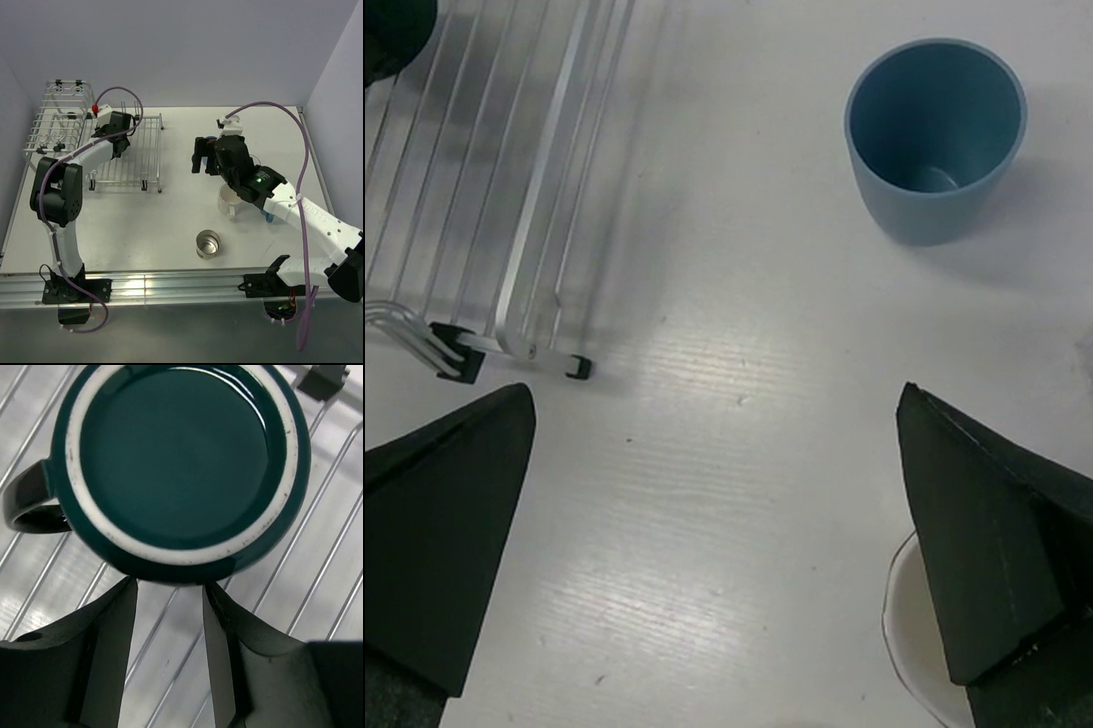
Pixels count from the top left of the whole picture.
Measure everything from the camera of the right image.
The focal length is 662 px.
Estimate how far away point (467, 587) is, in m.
0.115
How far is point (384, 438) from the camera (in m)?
0.433
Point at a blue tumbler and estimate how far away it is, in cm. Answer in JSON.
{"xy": [934, 138], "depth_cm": 36.2}
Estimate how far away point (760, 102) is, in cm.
42.7
